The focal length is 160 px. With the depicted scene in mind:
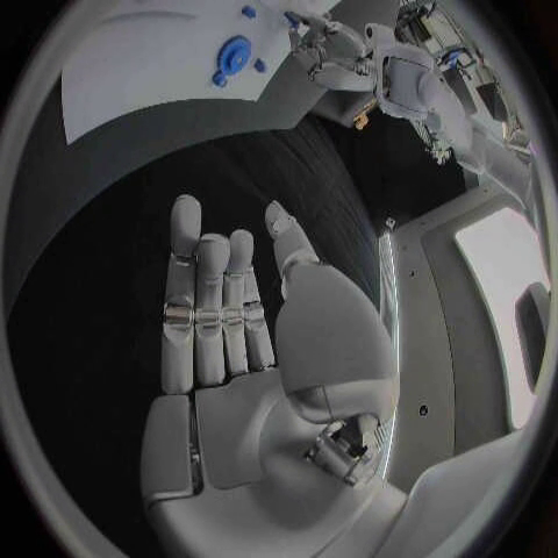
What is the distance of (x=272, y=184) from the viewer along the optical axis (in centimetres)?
88.8

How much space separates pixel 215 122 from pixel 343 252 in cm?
129.5

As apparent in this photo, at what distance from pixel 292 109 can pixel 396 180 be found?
239.3 cm

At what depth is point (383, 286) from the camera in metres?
1.933

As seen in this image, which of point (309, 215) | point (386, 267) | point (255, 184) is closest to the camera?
point (255, 184)

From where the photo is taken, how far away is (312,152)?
1.339 metres

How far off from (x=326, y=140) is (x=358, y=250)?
1250 mm

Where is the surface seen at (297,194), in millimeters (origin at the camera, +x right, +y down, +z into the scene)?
(159, -468, 1028)

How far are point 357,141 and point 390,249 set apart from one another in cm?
151.3

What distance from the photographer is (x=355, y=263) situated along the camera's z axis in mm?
1458

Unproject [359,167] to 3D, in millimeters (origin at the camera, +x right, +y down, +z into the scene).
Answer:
(1314, -1360, 1969)

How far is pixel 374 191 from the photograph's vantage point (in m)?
2.080

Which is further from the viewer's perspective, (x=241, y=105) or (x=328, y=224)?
(x=328, y=224)

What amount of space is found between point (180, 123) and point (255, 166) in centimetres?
69.1

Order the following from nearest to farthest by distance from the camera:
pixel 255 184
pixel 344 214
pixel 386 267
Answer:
pixel 255 184 → pixel 344 214 → pixel 386 267

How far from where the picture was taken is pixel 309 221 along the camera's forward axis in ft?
3.481

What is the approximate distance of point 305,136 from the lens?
1.336 meters

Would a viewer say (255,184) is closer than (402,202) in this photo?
Yes

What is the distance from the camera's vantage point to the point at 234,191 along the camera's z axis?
0.704 meters

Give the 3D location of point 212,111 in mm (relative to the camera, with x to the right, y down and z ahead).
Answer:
(-126, -272, 233)

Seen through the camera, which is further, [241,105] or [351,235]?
[351,235]

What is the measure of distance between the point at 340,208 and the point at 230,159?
118.0 cm

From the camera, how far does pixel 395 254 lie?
212.7 cm
